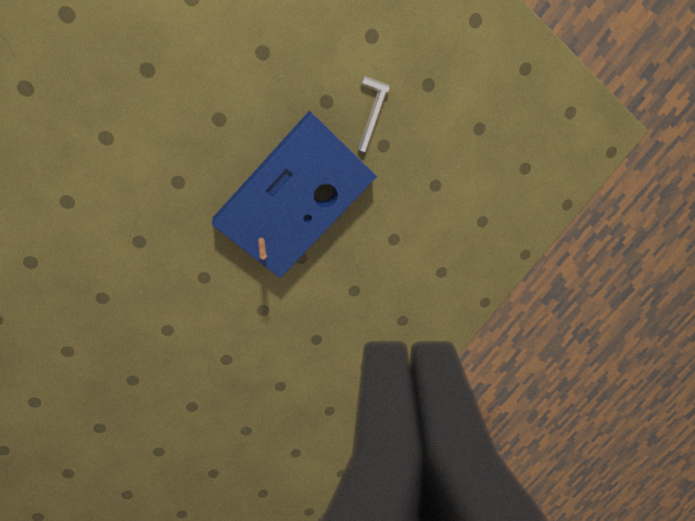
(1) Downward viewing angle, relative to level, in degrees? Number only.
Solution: 65
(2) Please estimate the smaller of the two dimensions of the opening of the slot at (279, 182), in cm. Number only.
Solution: 0.7
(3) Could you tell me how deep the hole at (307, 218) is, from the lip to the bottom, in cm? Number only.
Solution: 0.7
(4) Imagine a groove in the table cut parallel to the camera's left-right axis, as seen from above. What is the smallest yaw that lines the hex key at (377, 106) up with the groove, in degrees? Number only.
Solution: 71
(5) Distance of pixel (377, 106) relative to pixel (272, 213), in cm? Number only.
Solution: 11.1
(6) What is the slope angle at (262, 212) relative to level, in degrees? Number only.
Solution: 0
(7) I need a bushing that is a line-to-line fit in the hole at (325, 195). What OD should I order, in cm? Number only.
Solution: 1.8
